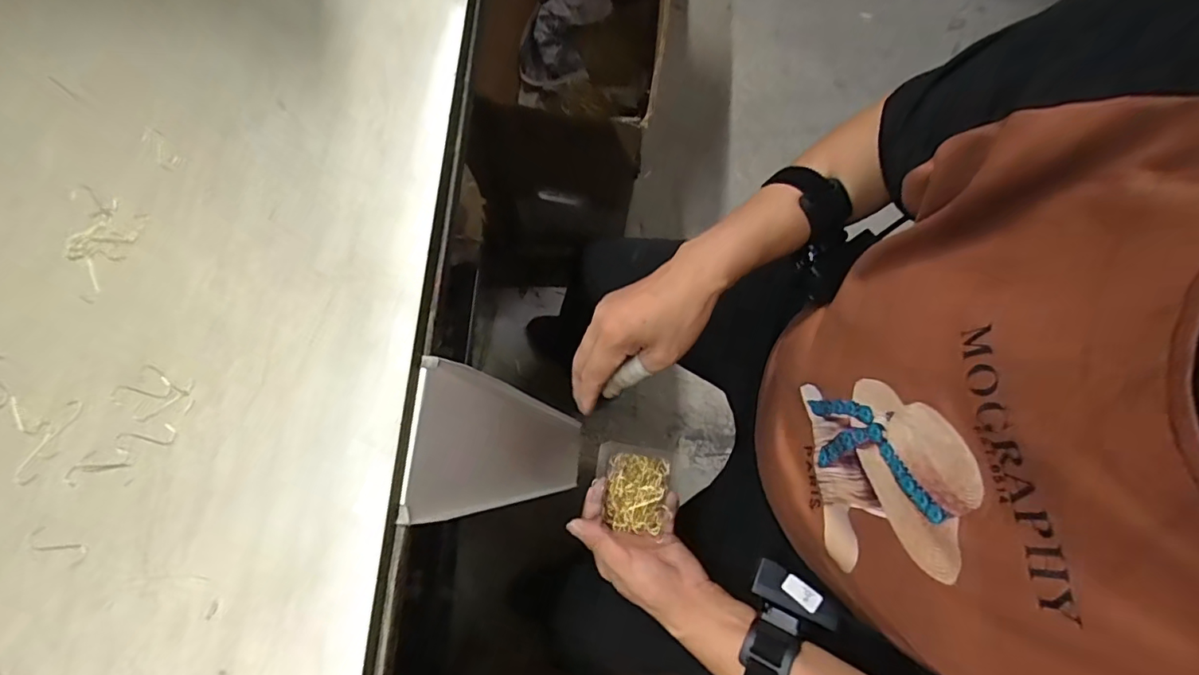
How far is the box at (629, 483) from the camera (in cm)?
48.6
